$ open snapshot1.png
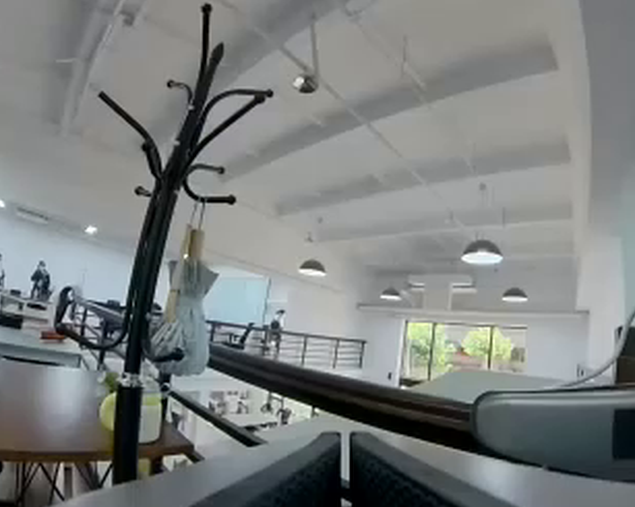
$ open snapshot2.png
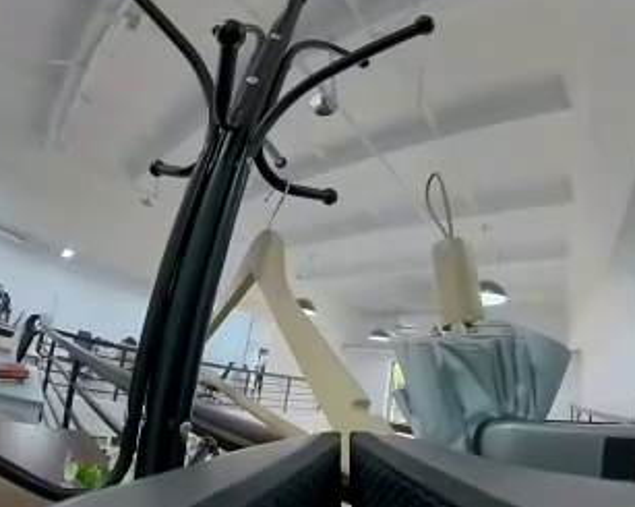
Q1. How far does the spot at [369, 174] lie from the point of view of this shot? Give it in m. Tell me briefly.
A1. Looks like 3.85 metres.

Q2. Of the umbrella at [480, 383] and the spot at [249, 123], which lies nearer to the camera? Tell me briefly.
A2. That would be the umbrella at [480, 383].

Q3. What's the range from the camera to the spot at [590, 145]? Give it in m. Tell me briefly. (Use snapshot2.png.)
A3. It's about 2.50 metres away.

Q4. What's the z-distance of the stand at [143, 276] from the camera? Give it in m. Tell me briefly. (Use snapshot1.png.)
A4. The camera is 0.54 metres from the stand at [143, 276].

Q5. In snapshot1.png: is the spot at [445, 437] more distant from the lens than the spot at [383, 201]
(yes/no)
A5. no

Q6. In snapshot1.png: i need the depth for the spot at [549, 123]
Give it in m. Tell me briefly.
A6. About 2.84 metres.

